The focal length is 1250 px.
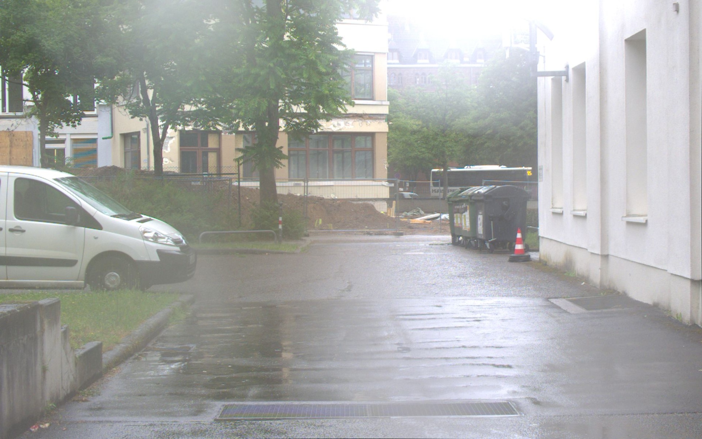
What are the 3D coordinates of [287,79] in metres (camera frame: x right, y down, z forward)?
(-1.57, -3.49, 32.41)

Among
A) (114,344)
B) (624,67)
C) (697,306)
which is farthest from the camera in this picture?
(624,67)

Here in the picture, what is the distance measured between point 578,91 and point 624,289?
4464mm

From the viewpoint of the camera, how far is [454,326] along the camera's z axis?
552 inches

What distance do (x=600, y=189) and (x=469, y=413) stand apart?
9464mm

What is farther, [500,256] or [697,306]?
[500,256]

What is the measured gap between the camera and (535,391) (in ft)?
31.5

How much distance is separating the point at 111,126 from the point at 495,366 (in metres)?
57.3

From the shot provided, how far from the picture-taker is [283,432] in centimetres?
818

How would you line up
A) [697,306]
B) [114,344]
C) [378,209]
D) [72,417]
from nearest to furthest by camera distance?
[72,417] < [114,344] < [697,306] < [378,209]

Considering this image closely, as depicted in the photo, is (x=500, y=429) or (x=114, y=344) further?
(x=114, y=344)

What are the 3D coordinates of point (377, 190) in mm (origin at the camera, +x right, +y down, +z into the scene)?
(1552, -1320, 66307)

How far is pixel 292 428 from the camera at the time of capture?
8.32m

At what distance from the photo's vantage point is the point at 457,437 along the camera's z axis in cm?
794

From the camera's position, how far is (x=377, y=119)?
218 feet

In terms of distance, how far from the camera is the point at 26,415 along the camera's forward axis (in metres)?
7.94

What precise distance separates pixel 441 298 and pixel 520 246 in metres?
11.1

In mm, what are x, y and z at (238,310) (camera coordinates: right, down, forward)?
(-1420, 1221, 16132)

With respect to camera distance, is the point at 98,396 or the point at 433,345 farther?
the point at 433,345

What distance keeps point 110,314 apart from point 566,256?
391 inches

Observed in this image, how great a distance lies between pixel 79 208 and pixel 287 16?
19.0m

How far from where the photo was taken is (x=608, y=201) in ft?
56.9

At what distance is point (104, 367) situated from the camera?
1020 cm
